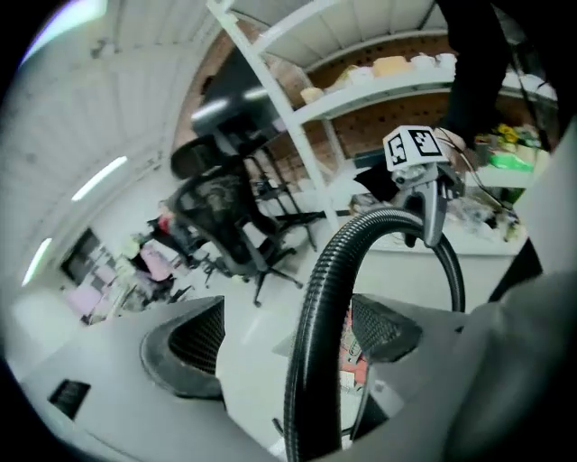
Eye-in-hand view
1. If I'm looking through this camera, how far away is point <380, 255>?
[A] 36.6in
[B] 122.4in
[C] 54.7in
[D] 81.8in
A
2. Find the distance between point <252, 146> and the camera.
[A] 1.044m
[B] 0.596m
A
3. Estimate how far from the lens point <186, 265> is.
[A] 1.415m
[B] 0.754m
A
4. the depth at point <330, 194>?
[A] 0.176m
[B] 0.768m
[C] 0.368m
B
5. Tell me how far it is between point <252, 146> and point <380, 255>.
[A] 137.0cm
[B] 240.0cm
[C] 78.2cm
A
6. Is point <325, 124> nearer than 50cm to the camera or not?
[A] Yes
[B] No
B
